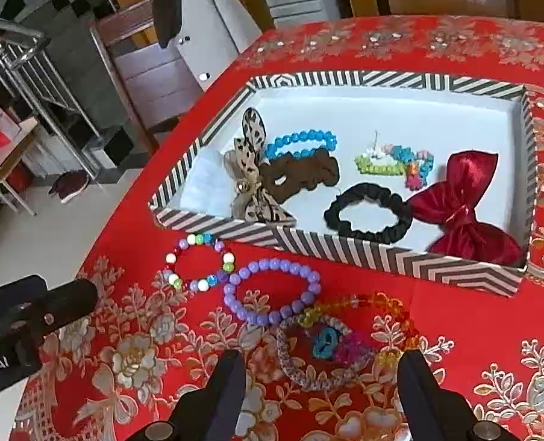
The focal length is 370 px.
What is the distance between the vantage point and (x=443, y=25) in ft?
1.658

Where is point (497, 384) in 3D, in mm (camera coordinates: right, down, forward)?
(136, 98, 180)

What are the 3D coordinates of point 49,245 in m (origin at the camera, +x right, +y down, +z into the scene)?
(-1.337, 0.109, 1.939)

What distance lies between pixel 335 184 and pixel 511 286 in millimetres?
177

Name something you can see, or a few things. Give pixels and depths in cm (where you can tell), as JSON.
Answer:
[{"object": "purple bead bracelet", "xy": [272, 289]}, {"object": "striped tray", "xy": [359, 254], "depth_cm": 25.1}, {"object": "multicoloured bead bracelet", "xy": [198, 262]}]

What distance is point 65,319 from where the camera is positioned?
156 mm

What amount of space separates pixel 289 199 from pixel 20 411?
1.198ft

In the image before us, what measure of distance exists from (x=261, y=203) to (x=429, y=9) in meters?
0.911

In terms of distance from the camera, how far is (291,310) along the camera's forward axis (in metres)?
0.259

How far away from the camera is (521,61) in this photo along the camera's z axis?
1.267 feet

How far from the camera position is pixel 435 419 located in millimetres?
73

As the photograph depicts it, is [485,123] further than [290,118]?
No

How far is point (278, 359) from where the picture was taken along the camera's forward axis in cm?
24.4

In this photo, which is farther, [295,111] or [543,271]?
[295,111]

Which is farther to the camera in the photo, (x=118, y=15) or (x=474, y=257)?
(x=118, y=15)

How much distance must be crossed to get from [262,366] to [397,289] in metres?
0.109

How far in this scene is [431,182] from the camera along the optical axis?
29.5cm

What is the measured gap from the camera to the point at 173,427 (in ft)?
0.248
